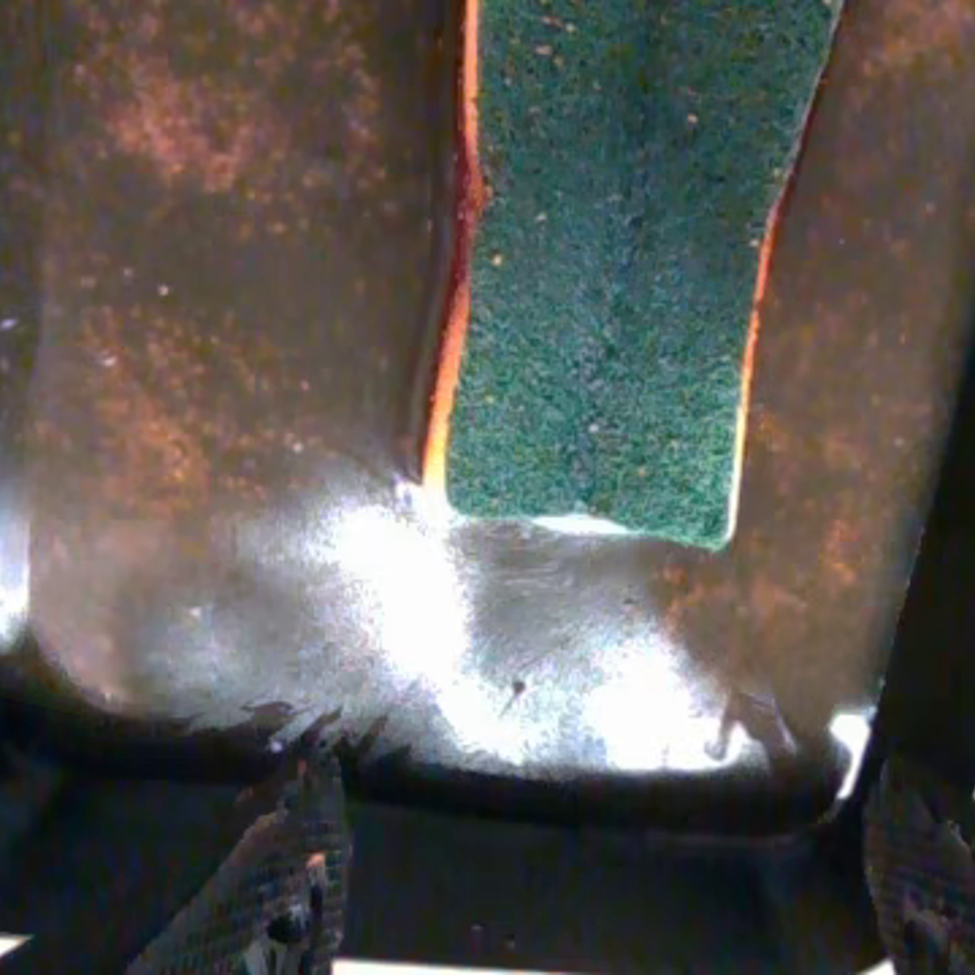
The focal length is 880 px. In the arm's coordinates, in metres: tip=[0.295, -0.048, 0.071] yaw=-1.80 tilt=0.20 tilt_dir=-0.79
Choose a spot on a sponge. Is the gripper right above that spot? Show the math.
Sponge: pixel (635, 96)
Spot straight below the gripper: (561, 553)
Gap right in the image ≈ 0.009 m
Gap up in the image ≈ 0.077 m
Image right, in the arm's axes = (cos(yaw), sin(yaw)) = (cos(-1.80), sin(-1.80)) = (-0.227, -0.974)
Image up, in the arm's axes = (-sin(yaw), cos(yaw)) = (0.974, -0.227)
Move = gap right × image right + gap up × image up = 0.009 × (-0.227, -0.974) + 0.077 × (0.974, -0.227) = (0.073, -0.026) m
Goal = tip + move = (0.295, -0.048) + (0.073, -0.026) = (0.368, -0.074) m
Length of the move = √(0.073² + (-0.026)²) = 0.077 m
Lined up (within 0.02 m)? 0.077 ≥ 0.02, so no
